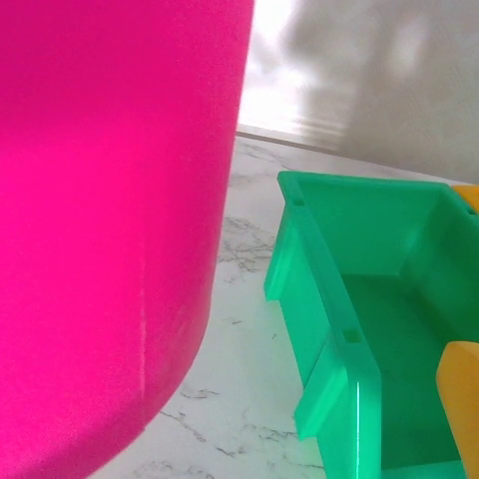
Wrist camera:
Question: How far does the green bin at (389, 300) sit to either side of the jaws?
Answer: 4.1 in right.

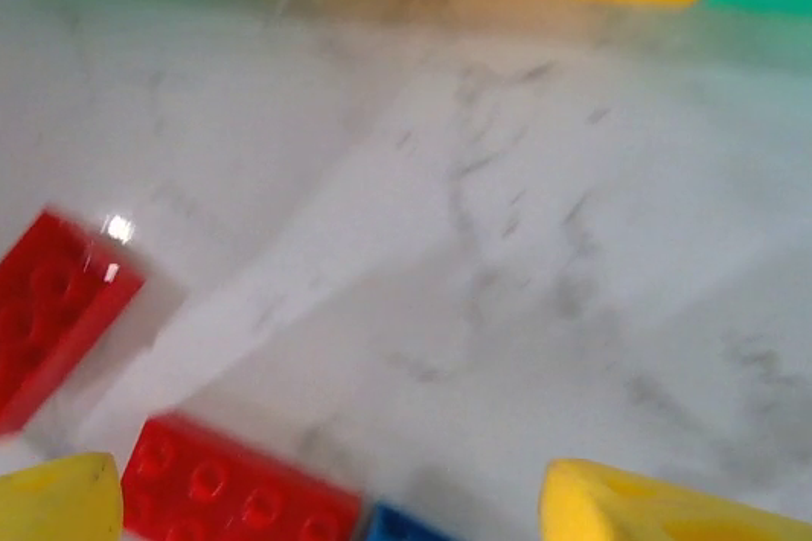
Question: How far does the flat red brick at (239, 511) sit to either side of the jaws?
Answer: 0.9 in left.

